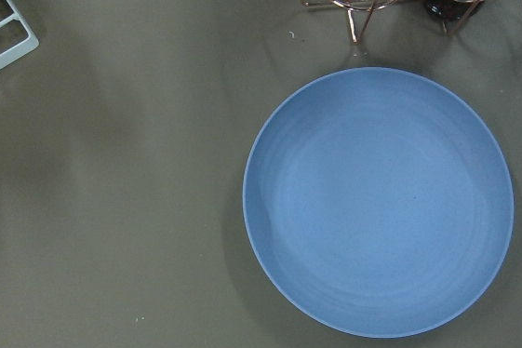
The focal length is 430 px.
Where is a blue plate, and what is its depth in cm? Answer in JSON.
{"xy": [378, 194], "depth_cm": 38.2}
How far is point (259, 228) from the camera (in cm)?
35.7
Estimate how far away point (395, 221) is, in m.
0.379
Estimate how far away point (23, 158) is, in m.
0.367
